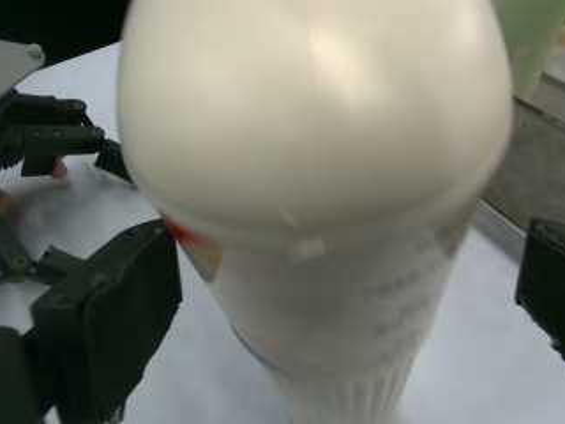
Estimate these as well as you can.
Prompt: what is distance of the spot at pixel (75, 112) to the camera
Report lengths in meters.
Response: 0.265 m

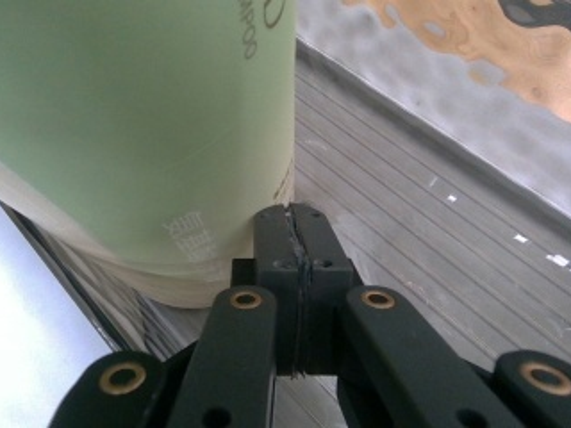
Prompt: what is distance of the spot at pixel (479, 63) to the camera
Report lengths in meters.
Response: 0.151 m

